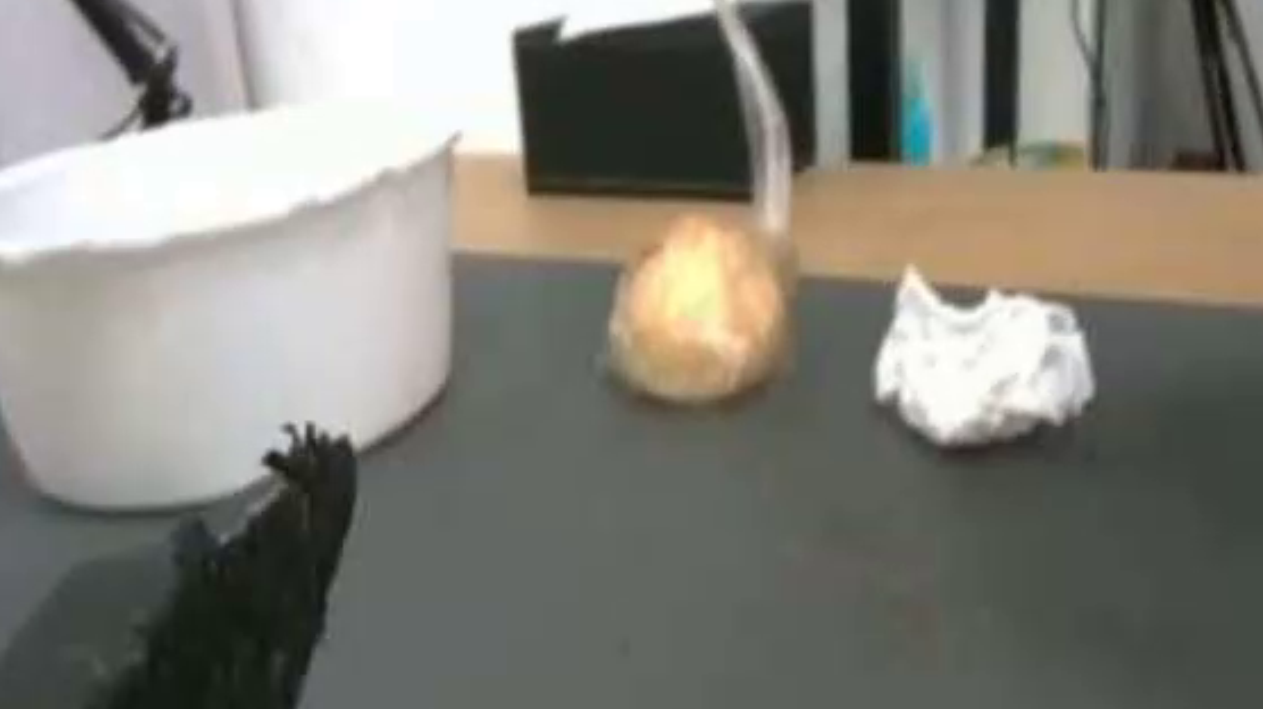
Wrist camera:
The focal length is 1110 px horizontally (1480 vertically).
I'd like the real length of the white tissue, please. A rough figure will do. Tell me briefly.

9 cm end to end.

